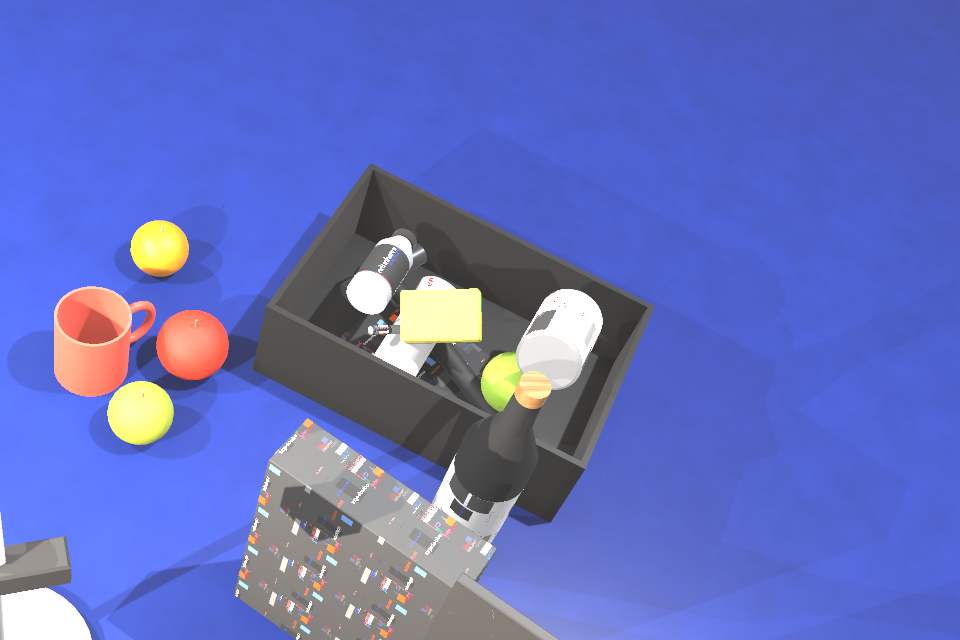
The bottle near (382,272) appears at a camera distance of one hundred forty centimetres.
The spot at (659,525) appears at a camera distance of one hundred forty-four centimetres.
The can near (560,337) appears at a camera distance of one hundred thirty-three centimetres.
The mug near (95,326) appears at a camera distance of one hundred thirty-seven centimetres.
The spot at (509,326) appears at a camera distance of one hundred fifty-six centimetres.
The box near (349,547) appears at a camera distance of one hundred seven centimetres.
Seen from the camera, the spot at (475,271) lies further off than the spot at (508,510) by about twenty-nine centimetres.
